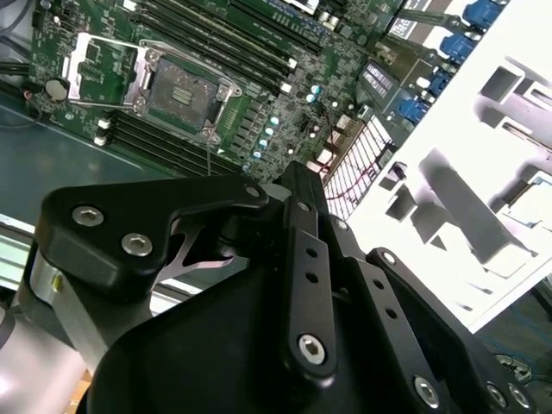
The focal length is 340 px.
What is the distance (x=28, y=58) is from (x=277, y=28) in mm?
248

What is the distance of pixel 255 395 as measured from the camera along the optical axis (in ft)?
0.20

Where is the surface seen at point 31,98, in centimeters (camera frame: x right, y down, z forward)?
(-24.4, -10.6, 33.9)

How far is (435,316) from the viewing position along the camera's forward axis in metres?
0.10

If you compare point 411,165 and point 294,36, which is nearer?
point 411,165

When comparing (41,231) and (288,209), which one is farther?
(288,209)

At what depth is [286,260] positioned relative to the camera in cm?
8.8

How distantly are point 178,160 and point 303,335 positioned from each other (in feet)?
1.09

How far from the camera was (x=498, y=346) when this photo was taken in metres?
1.78

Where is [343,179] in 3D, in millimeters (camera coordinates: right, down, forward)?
(58, -21, 288)

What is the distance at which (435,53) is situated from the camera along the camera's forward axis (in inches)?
8.24

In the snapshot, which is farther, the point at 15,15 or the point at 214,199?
the point at 15,15

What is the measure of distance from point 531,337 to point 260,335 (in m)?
2.23

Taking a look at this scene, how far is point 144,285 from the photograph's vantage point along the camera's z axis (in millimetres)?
73

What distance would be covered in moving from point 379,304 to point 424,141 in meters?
0.14

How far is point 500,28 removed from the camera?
0.17m

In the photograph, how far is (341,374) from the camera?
0.07m

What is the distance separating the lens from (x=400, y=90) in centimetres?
22.1

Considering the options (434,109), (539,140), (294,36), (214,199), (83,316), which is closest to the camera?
(83,316)

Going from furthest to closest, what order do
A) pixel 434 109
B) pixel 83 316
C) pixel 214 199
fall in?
pixel 434 109 > pixel 214 199 > pixel 83 316

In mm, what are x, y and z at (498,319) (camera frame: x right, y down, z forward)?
(1104, 570, 1671)

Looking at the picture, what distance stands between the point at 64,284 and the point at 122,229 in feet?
0.05

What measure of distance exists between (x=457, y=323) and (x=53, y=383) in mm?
454
